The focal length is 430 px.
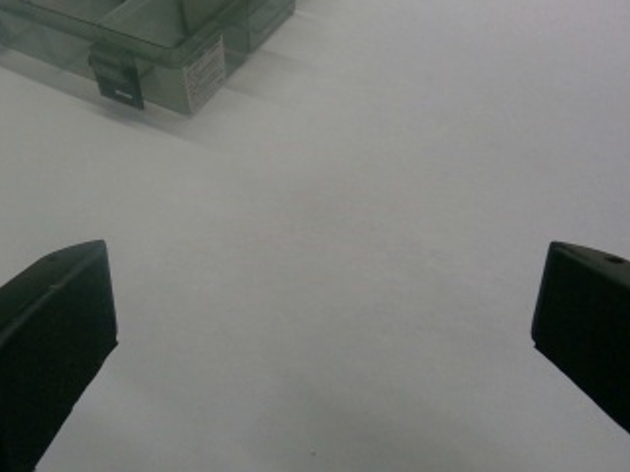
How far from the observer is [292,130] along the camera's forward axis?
228mm

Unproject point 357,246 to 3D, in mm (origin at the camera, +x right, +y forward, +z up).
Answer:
(18, 190, -5)

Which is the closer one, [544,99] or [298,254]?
[298,254]

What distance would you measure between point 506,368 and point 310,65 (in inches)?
7.70

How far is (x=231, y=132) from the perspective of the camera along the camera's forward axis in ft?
0.738

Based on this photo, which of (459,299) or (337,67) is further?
(337,67)

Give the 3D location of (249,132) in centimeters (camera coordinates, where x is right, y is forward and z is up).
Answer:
(-3.5, 22.6, 5.5)

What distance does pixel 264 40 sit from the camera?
270 mm

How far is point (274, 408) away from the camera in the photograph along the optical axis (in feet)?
0.492

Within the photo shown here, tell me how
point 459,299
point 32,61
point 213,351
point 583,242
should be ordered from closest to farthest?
point 213,351 → point 459,299 → point 583,242 → point 32,61

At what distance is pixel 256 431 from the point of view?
0.476ft

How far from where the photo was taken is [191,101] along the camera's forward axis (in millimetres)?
219

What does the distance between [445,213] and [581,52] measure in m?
0.171

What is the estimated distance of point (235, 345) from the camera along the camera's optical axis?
0.529ft

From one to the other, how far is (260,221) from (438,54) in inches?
6.62

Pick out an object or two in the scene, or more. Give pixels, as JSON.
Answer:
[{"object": "box", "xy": [130, 30]}]

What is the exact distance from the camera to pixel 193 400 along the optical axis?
149 mm

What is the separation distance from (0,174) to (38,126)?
35 mm
